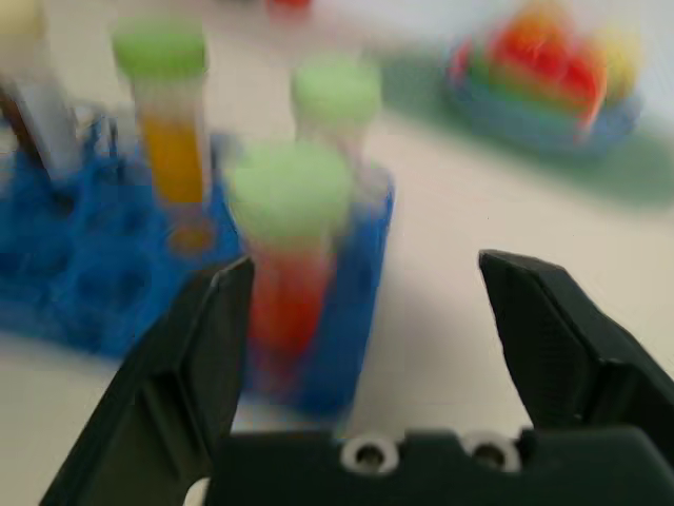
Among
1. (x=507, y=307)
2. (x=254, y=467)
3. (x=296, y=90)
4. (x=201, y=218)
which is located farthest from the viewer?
(x=201, y=218)

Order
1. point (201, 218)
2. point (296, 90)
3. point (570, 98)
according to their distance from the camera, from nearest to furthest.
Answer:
point (296, 90), point (201, 218), point (570, 98)

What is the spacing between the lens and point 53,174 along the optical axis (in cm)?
20.6

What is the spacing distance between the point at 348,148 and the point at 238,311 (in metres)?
0.10

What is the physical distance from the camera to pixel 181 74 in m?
0.16

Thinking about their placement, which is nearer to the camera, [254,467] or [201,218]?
[254,467]

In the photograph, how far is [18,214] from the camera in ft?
0.62

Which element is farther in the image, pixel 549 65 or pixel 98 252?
pixel 549 65

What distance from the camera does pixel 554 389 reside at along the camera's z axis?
7.1 centimetres

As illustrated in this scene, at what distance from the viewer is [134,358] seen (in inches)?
2.54

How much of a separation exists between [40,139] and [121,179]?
0.04m

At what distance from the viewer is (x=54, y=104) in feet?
0.62

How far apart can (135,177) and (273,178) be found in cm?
14.0

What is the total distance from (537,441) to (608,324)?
0.089 ft

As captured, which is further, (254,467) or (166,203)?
(166,203)

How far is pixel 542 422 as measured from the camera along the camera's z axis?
7.5 cm

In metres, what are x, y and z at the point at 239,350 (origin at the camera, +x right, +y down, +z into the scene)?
(-0.020, 0.021, 0.088)

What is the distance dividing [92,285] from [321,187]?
0.12 metres

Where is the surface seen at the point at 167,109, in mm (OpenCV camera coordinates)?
(-67, -58, 167)

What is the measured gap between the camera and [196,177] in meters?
0.20

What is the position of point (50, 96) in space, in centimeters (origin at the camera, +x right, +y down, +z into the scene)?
(-12.7, -7.0, 18.5)

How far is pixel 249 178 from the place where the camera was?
0.11m

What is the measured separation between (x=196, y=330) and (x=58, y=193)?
17.7 centimetres
